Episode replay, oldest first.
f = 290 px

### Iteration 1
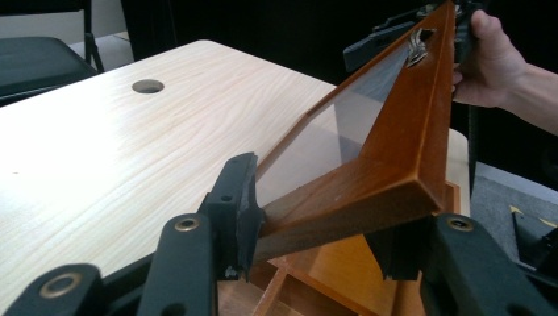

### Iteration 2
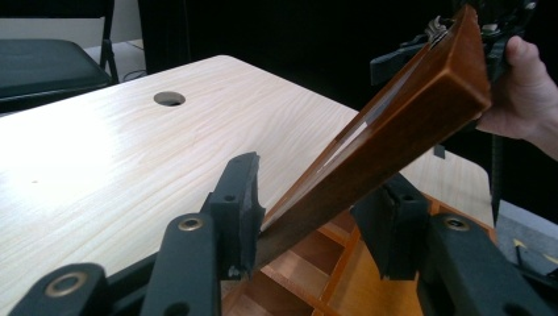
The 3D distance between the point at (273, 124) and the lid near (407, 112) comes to 0.43m.
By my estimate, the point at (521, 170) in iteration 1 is 1.43m from the camera.
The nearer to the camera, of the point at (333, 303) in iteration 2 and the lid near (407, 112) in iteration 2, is the lid near (407, 112) in iteration 2.
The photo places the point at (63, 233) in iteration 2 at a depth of 0.26m.
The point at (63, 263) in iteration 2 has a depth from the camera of 0.24m.
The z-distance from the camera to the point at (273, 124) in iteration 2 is 0.48m.
